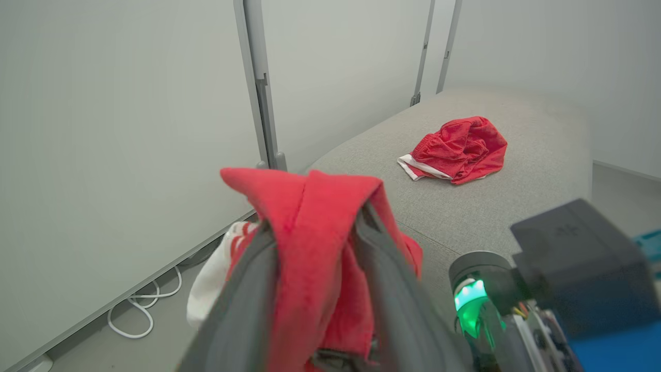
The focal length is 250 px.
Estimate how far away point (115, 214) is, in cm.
54.1
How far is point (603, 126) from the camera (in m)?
0.978
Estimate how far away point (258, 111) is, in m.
0.745
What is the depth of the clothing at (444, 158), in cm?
50.5
